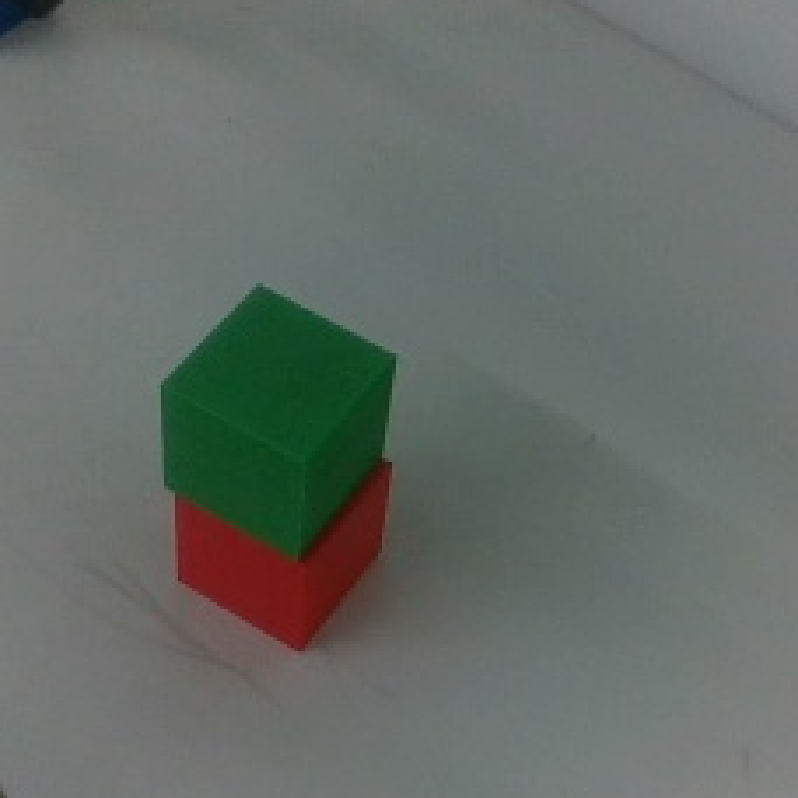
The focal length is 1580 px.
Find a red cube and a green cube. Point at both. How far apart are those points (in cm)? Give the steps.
Red cube: at (285, 589), depth ≈ 49.4 cm
Green cube: at (274, 397), depth ≈ 45.0 cm
Gap in the image plane ≈ 5.8 cm
Depth gap = 49.4 − 45.0 = 4.4 cm
Total distance = √(gap in the image plane² + depth gap²) = √(5.8² + 4.4²) = 7.3 cm
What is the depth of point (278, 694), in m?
0.505
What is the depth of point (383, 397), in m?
0.471
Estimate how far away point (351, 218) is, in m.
0.647
